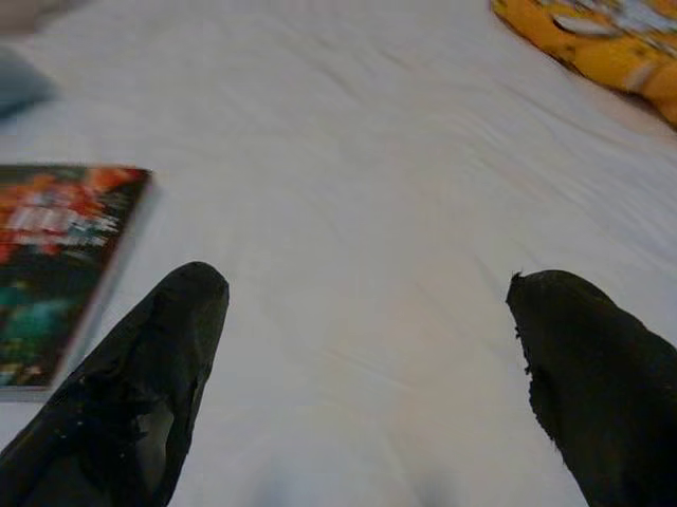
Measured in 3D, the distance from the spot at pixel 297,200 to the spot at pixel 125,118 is 24.2 cm.
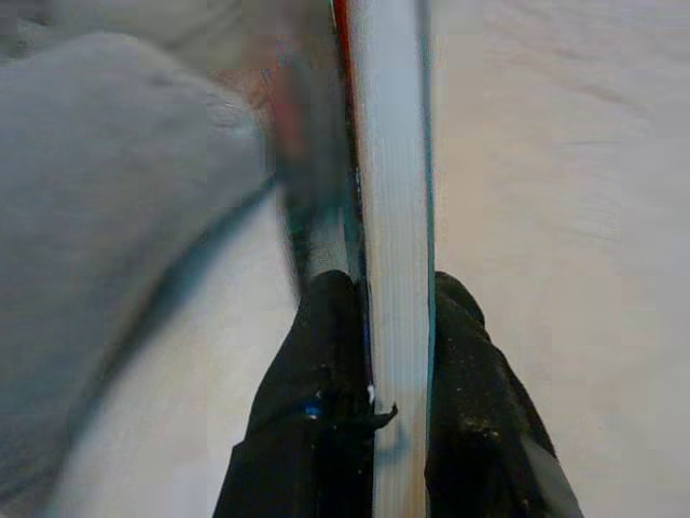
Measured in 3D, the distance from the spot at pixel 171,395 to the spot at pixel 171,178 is 15.4 cm.
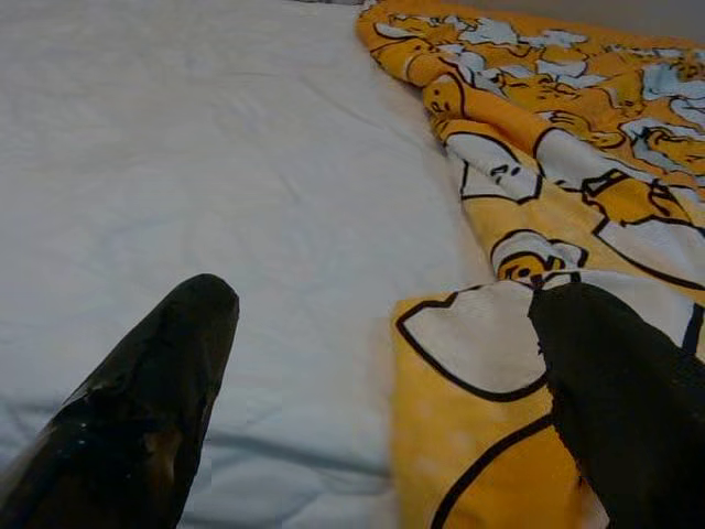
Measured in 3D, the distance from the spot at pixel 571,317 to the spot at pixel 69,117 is 64.4 cm.
